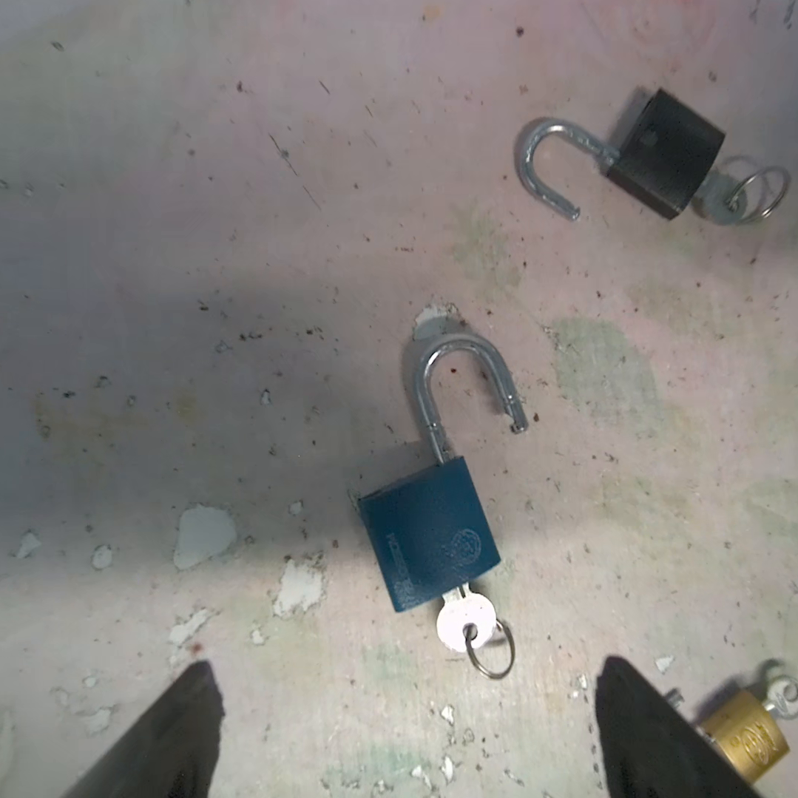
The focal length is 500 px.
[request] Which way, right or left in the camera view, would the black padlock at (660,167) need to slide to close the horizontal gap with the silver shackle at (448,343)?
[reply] left
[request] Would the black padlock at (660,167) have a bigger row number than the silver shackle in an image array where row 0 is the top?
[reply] no
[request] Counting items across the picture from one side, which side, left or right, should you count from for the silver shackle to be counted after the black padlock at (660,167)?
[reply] right
